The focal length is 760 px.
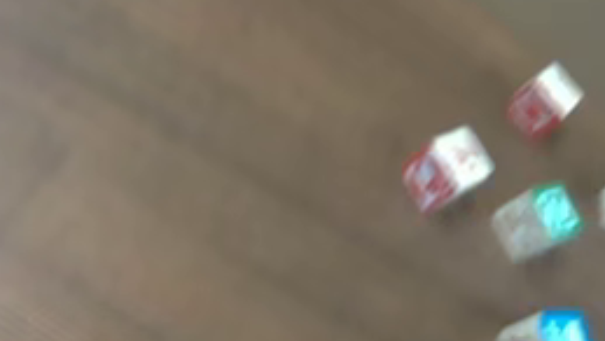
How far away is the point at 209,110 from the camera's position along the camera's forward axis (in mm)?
370

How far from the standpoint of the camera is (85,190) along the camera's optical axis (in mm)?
317

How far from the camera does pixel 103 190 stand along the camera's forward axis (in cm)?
32.1

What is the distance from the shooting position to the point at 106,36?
361mm

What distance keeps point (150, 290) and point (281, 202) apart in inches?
3.23

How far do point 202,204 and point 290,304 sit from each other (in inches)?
2.33

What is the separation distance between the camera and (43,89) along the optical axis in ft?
1.081

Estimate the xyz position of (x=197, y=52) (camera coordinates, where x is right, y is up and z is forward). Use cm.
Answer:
(-5.3, 6.0, 38.4)

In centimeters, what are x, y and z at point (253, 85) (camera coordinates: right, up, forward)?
(-2.5, 4.4, 39.3)

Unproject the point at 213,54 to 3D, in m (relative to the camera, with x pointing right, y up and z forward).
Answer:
(-0.045, 0.060, 0.388)

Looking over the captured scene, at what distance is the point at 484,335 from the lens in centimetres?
38.7

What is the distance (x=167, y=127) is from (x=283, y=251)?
78 mm

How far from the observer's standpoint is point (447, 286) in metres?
0.392

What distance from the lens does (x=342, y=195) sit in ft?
1.266

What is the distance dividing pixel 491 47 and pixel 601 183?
11.9 centimetres

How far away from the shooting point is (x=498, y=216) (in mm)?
435

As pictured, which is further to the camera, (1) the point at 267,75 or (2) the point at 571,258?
(2) the point at 571,258

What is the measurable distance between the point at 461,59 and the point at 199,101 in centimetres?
20.5

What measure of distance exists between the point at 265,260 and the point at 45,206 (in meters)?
0.097
